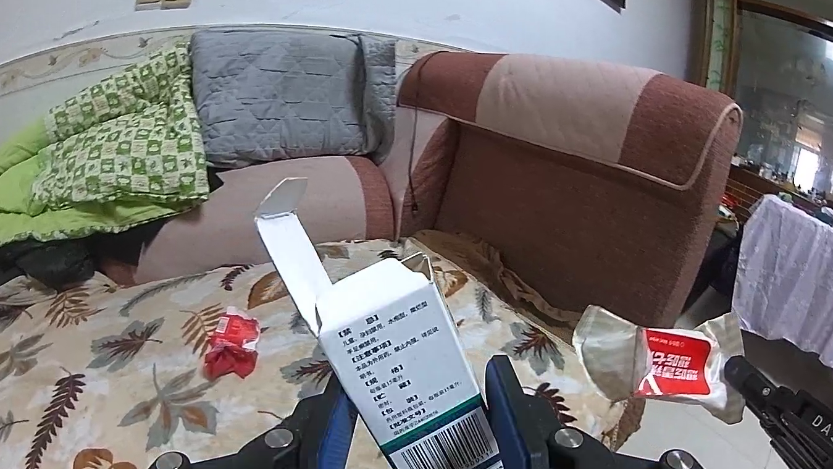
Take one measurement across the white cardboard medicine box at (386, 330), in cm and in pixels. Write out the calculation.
Physical span ~ 3.5 cm
Endpoints: (331, 363), (443, 298)
Span in the image = sqrt((443 - 331)**2 + (363 - 298)**2) = 129 px
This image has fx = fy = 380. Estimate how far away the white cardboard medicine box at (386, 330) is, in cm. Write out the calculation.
Depth = focal length * physical span / span in the image = 380 * 3.5 / 129 = 10.3 cm
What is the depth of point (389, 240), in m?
1.045
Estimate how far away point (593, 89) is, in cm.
65.4
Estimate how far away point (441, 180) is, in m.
1.114
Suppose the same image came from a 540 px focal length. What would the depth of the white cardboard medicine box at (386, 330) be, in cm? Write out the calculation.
Depth = focal length * physical span / span in the image = 540 * 3.5 / 129 = 14.7 cm
